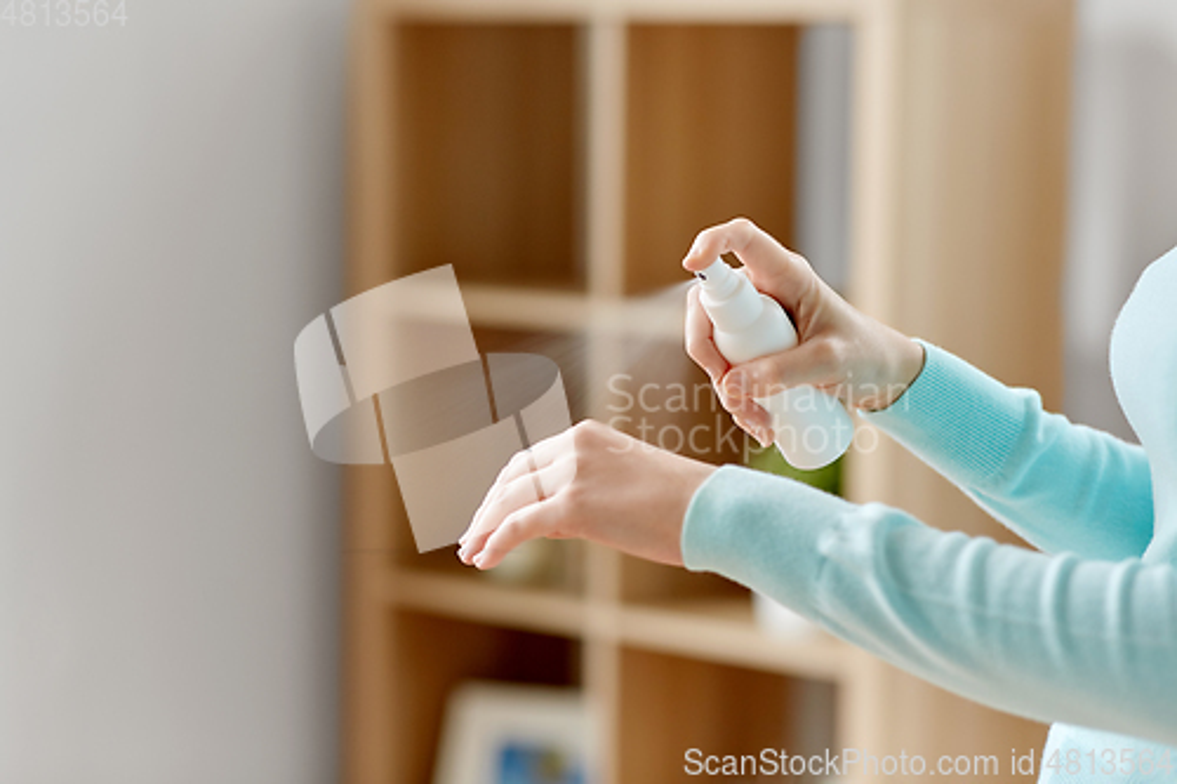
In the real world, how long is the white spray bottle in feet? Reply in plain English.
End to end, the white spray bottle spans about 0.5 ft.
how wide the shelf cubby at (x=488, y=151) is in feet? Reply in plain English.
The true width of the shelf cubby at (x=488, y=151) is 1.1 ft.
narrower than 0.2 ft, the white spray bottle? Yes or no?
yes
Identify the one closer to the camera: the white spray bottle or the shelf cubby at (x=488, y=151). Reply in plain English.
Comparing the white spray bottle and the shelf cubby at (x=488, y=151), the smaller distance from the camera belongs to the white spray bottle.
